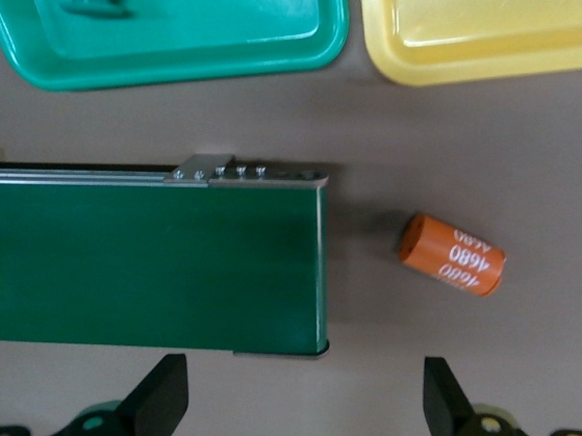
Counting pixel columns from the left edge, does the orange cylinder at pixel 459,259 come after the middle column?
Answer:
yes
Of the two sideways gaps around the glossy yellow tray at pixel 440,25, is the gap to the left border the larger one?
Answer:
yes
